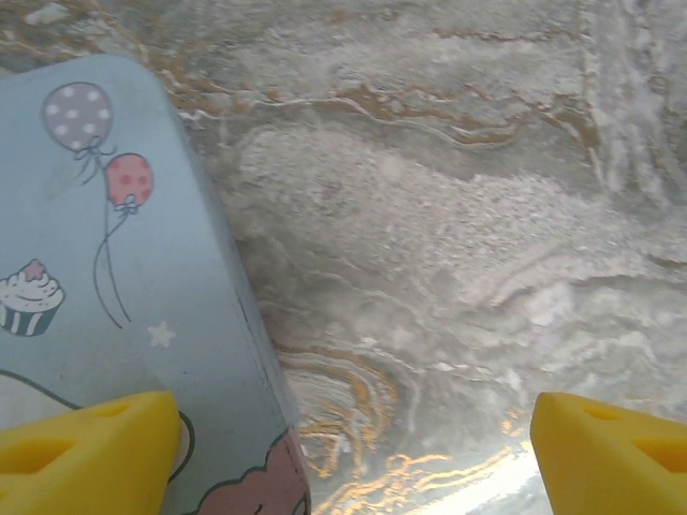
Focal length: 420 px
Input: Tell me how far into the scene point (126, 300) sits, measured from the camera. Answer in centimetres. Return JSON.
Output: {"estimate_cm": 8.8}
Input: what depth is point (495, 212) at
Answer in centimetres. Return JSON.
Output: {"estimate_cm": 18.8}
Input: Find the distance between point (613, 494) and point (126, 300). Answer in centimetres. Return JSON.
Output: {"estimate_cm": 9.5}
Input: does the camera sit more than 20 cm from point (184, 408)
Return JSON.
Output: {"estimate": false}
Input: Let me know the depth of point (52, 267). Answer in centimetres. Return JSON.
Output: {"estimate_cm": 8.6}
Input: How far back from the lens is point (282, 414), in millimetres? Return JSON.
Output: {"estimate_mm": 91}
